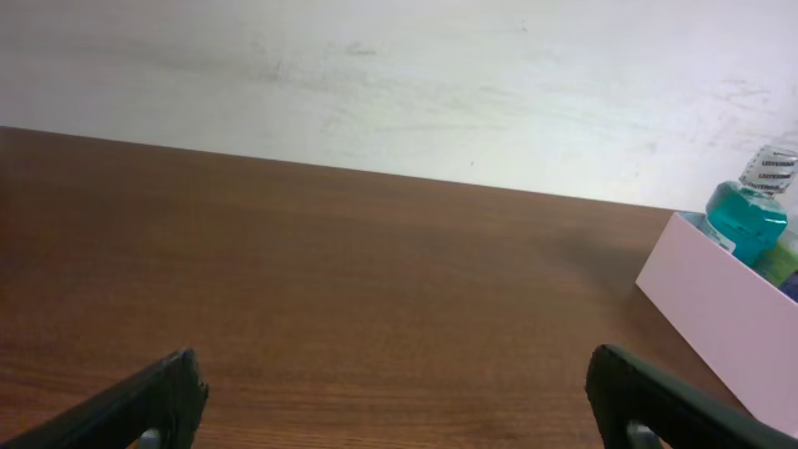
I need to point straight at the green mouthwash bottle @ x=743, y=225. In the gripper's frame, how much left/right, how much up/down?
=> You'd move 299 mm to the right and 81 mm down.
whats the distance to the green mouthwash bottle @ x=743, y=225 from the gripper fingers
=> That's about 393 mm.
